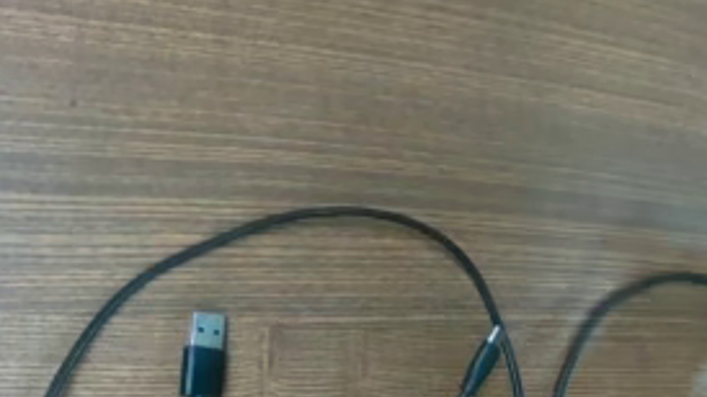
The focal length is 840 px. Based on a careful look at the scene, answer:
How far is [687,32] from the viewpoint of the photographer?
42.5 centimetres

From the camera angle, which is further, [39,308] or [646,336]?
[646,336]

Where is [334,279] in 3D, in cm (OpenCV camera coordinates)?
(-0.6, 3.1, 32.3)

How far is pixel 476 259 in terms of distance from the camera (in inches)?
13.63

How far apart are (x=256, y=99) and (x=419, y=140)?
7.0 centimetres

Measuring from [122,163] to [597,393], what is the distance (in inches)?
8.38

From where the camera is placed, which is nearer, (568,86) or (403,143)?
(403,143)

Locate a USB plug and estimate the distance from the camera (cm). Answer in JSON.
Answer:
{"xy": [205, 357], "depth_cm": 29.5}

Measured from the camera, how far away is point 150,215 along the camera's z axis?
12.09 inches

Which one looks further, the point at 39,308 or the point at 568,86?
the point at 568,86

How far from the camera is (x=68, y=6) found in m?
0.32

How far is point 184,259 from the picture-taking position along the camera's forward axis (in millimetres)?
306

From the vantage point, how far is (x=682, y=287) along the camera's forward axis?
37.9cm

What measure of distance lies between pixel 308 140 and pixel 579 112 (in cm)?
13.4

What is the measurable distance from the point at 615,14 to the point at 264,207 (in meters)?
0.21

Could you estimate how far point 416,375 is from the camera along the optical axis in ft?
1.06

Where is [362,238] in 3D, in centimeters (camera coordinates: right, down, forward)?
(0.4, 1.6, 33.2)

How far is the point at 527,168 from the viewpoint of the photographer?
1.204 feet
